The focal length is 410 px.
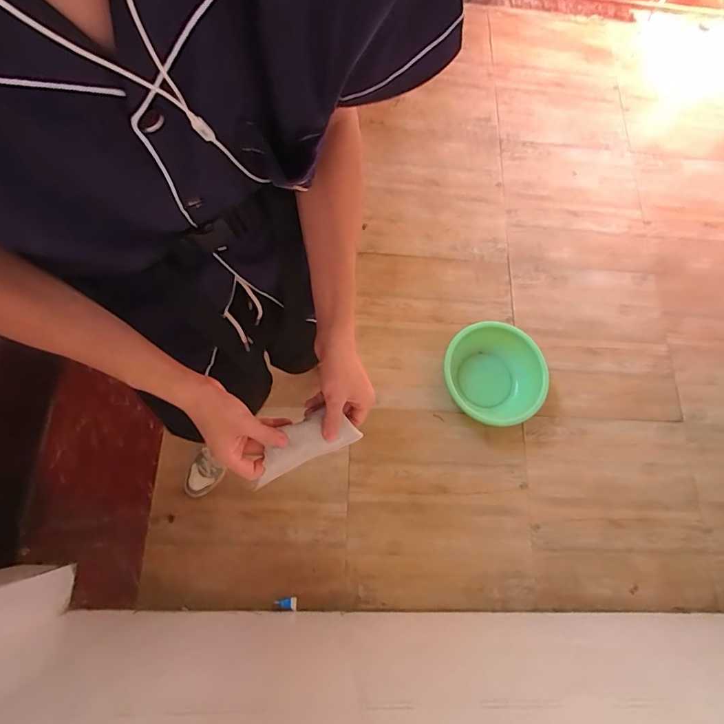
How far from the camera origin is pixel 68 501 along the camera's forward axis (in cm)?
116.0

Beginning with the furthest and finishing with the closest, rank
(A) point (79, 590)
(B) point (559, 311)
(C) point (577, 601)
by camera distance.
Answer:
(B) point (559, 311), (C) point (577, 601), (A) point (79, 590)

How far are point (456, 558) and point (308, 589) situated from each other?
449 mm

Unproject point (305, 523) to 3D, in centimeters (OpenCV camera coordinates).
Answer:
(-16.9, 48.0, 122.7)

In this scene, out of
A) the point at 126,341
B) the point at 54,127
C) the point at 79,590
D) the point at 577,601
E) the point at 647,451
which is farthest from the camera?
the point at 647,451

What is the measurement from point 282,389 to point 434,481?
1.873 ft

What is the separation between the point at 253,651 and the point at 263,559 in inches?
8.84

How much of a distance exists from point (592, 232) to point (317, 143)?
165.8 cm

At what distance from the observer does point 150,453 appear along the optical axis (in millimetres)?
1239

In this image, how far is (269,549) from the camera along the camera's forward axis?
47.48 inches

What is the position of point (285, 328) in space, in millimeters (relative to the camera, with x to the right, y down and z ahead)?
(-113, -50, 615)

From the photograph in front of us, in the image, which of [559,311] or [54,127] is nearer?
[54,127]

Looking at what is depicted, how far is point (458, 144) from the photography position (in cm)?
163.4

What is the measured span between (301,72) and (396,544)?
125.5 cm

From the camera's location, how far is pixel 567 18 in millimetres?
1865

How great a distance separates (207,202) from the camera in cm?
34.7

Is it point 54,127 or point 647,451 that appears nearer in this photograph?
point 54,127

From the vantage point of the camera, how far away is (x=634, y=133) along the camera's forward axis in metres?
1.798

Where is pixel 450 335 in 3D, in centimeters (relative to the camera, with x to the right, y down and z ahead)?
(30.8, -9.2, 143.8)

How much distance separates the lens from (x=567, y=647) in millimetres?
1152

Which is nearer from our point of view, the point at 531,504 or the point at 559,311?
the point at 531,504

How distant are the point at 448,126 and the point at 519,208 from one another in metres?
0.438

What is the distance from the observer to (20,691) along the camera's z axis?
31.61 inches
